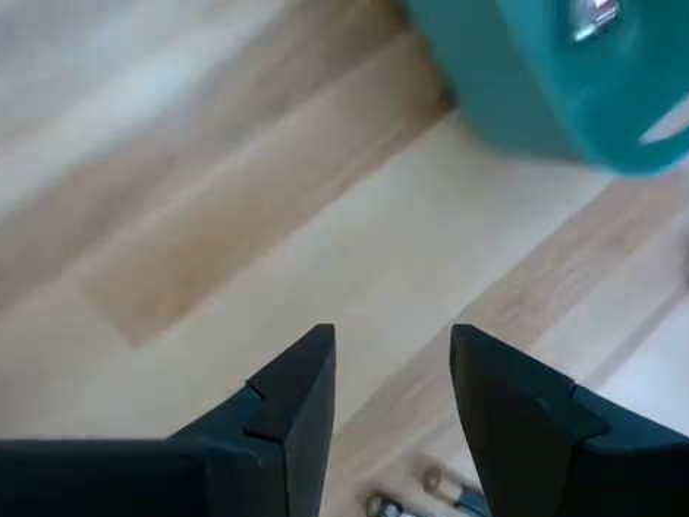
Q: In this photo, is the gripper on the right or the left side of the silvery-and-dark battery @ (585, 22)?
A: left
Q: the move from the silvery-and-dark battery @ (585, 22) to the darker teal plastic bin @ (604, 81) in camera left/right, up/down, forward/back? [mm]
A: right by 19 mm, down by 22 mm, forward by 18 mm
